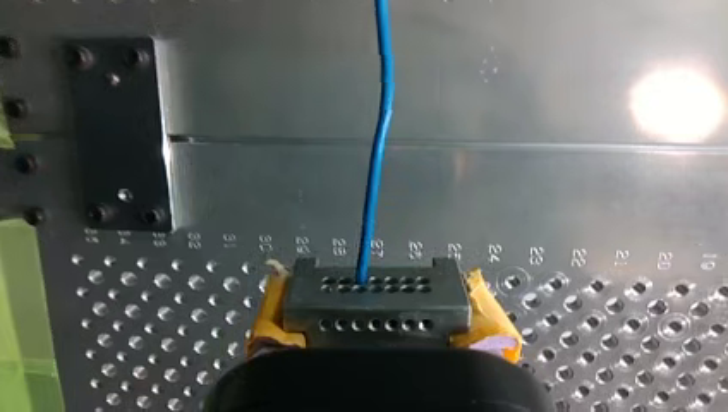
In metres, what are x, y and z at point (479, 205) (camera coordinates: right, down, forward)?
(0.056, -0.008, 0.255)

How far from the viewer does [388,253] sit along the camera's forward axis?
268 mm

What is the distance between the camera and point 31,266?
0.299 metres

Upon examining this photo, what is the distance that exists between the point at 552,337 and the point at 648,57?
0.141m

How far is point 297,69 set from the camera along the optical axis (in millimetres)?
249

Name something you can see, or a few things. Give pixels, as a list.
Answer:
- blue cable [376, 155]

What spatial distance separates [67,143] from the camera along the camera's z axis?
275 millimetres

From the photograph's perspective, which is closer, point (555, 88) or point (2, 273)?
point (555, 88)

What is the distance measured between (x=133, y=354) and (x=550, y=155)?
0.257 metres

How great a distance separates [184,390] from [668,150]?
0.948 feet

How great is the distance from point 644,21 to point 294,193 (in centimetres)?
17.8

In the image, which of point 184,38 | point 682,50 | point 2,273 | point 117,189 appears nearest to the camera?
point 682,50

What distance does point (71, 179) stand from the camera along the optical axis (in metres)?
0.281

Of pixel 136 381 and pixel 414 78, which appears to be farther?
pixel 136 381

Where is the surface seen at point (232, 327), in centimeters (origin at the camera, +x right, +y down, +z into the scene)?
(-7.5, 6.0, 29.2)

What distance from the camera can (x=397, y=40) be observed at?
0.240m

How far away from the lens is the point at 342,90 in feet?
0.817

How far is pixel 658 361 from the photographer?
0.264 m
